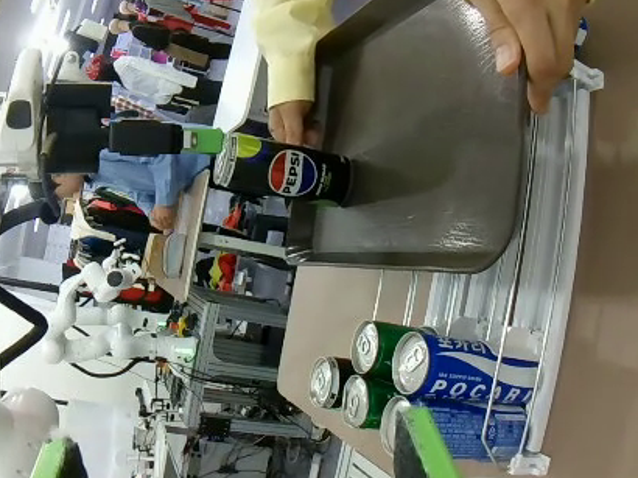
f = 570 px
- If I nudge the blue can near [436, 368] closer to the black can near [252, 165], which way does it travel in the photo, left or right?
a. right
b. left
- b
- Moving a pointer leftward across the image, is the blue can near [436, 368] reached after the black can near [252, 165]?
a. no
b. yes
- a
